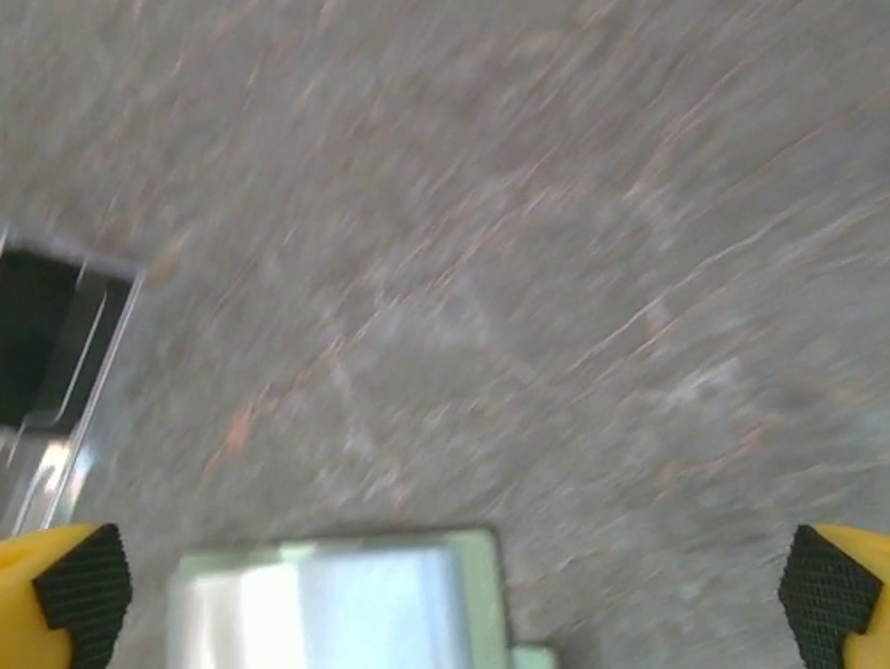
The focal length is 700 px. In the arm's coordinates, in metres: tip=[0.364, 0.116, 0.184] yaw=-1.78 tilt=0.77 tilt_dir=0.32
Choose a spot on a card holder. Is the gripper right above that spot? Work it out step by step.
Card holder: at (339, 630)
Going straight down, the gripper lands at: (665, 479)
Offset right in the picture ≈ -0.130 m
Offset up in the picture ≈ -0.063 m
Picture right, in the arm's axes = (cos(yaw), sin(yaw)) = (cos(-1.78), sin(-1.78)) = (-0.208, -0.978)
Picture up, in the arm's axes = (-sin(yaw), cos(yaw)) = (0.978, -0.208)
Move = offset right * picture right + offset up * picture up = -0.130 * (-0.208, -0.978) + (-0.063) * (0.978, -0.208) = (-0.035, 0.140) m
New position = tip + move = (0.364, 0.116) + (-0.035, 0.140) = (0.329, 0.256) m
Distance to move = sqrt((-0.035)^2 + 0.140^2) = 0.144 m
Lined up (within 0.02 m)? 0.144 >= 0.02, so no
